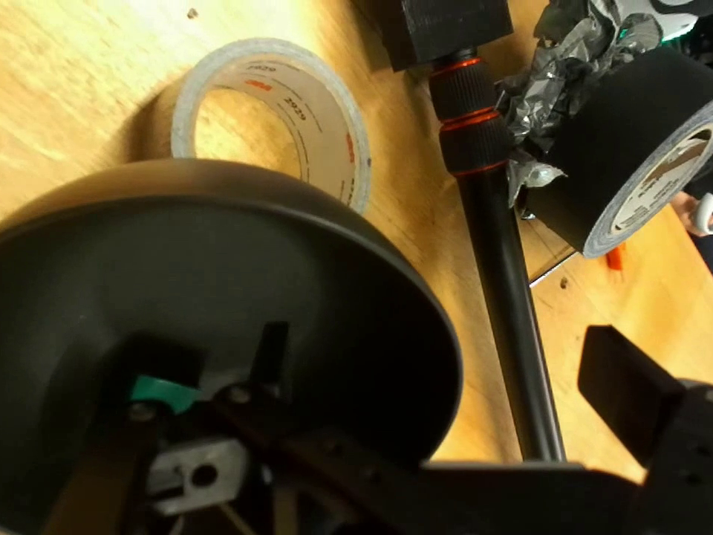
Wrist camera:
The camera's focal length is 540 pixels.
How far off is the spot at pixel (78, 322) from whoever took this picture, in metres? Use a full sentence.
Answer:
The spot at pixel (78, 322) is at a depth of 0.209 metres.
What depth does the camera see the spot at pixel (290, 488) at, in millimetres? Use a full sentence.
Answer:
The camera is separated from the spot at pixel (290, 488) by 93 millimetres.
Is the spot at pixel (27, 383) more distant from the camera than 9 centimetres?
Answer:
Yes
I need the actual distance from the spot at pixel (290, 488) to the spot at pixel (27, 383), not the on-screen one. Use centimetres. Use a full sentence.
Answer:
The segment joining the spot at pixel (290, 488) and the spot at pixel (27, 383) has a length of 14.9 centimetres.
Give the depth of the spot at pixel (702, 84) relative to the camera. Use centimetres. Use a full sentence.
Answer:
The depth of the spot at pixel (702, 84) is 30.0 centimetres.
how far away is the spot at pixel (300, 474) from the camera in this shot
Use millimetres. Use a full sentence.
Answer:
The range from the camera to the spot at pixel (300, 474) is 88 millimetres.
